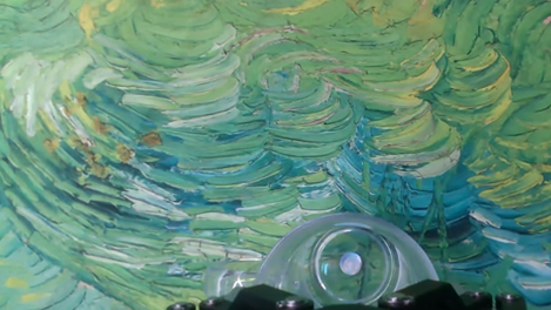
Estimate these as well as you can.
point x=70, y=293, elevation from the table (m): 0.00
